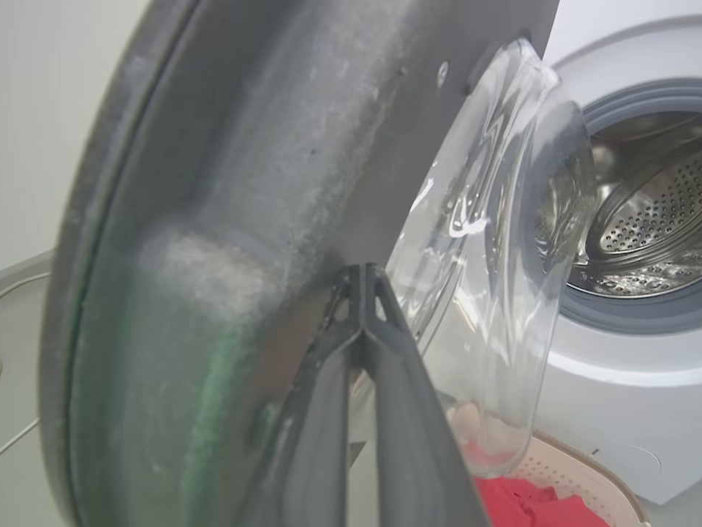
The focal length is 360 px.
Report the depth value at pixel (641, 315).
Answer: 19.3in
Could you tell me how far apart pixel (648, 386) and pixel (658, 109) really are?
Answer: 15.5in
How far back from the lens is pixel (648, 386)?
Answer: 20.0in
